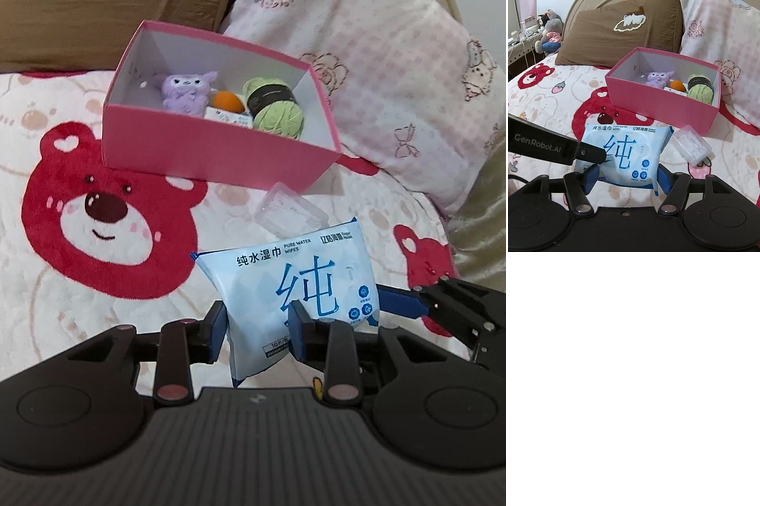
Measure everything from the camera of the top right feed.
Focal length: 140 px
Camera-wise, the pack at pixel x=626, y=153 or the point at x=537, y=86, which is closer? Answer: Should be the pack at pixel x=626, y=153.
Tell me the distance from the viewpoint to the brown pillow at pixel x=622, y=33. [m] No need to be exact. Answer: Roughly 0.49 m.
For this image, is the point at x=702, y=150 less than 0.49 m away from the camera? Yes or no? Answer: Yes
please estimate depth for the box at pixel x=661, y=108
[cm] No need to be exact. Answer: Roughly 35 cm.
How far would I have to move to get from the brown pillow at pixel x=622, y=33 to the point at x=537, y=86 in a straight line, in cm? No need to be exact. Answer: Straight line: 45 cm.
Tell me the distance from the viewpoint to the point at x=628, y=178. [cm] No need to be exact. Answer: Approximately 13 cm.
